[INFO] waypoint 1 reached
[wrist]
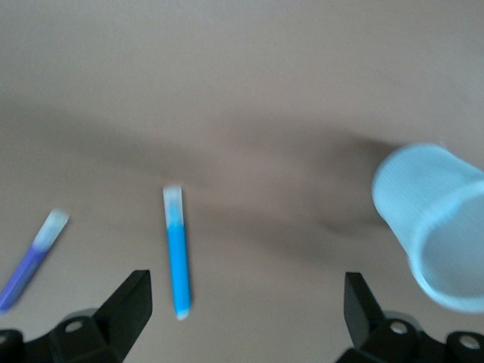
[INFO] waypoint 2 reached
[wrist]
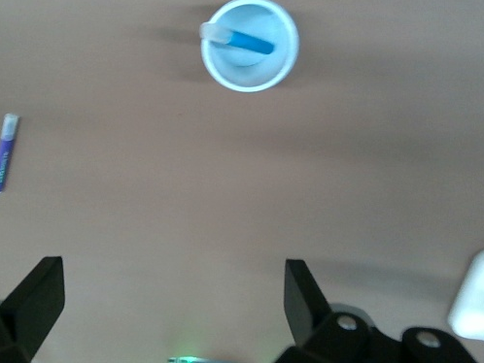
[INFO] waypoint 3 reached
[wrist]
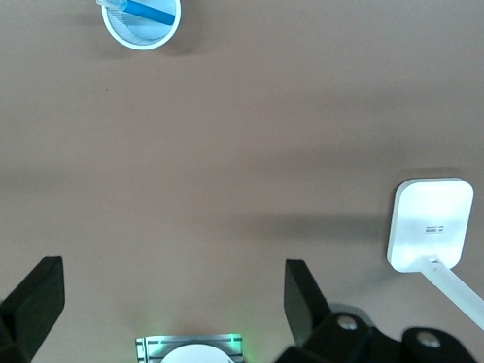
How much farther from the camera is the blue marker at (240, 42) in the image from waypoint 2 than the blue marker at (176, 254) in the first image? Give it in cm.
8.1
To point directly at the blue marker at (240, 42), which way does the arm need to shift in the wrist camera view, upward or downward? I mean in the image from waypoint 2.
up
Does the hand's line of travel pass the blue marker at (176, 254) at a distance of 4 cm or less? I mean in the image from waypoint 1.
no
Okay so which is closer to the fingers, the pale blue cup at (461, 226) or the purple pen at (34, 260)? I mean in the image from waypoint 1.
pale blue cup
